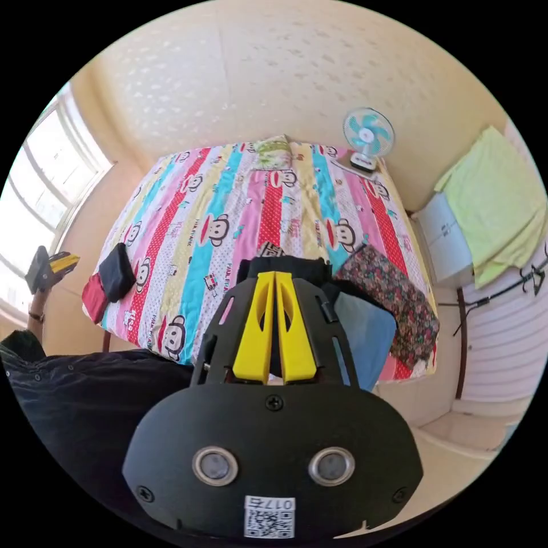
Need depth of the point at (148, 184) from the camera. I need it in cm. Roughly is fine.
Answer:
about 111 centimeters
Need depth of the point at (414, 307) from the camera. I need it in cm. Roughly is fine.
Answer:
about 64 centimeters
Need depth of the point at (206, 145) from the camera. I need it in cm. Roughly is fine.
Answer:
about 124 centimeters
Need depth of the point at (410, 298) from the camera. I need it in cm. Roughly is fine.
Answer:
about 66 centimeters
